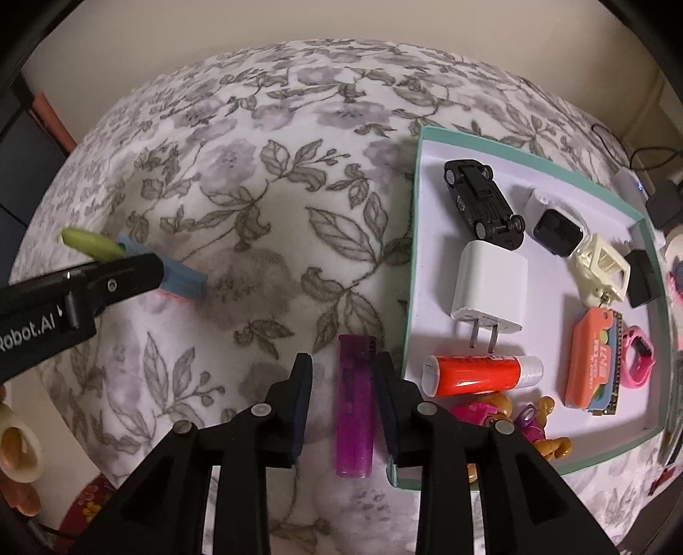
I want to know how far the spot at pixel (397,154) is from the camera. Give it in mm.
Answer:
~187mm.
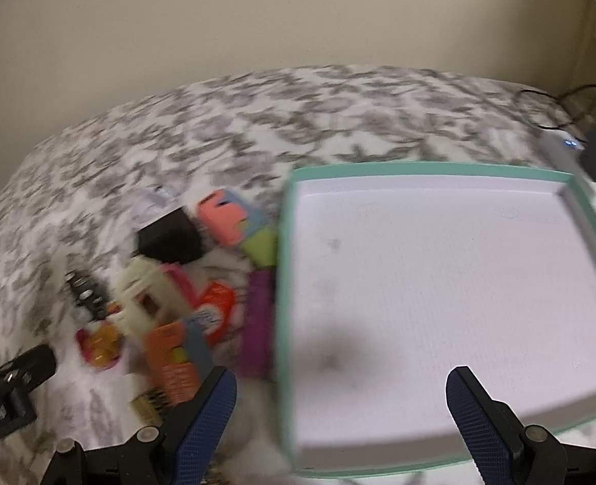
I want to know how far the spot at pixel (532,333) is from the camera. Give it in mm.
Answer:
~171mm.
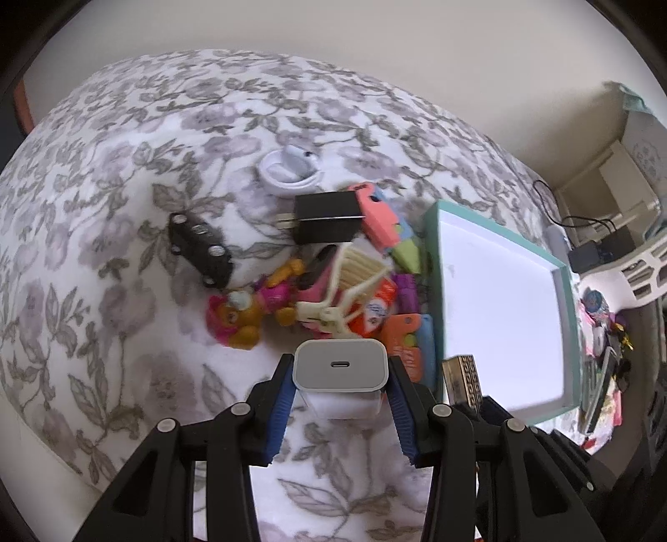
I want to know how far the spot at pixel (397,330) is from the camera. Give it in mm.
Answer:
~184mm.
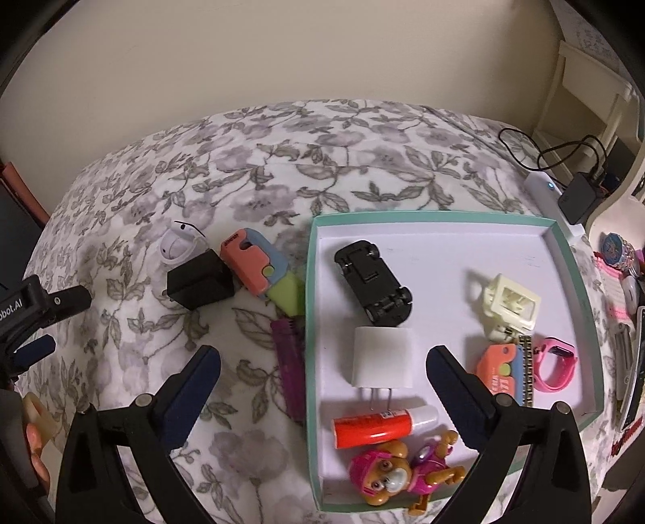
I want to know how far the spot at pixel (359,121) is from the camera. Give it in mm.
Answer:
~328mm.
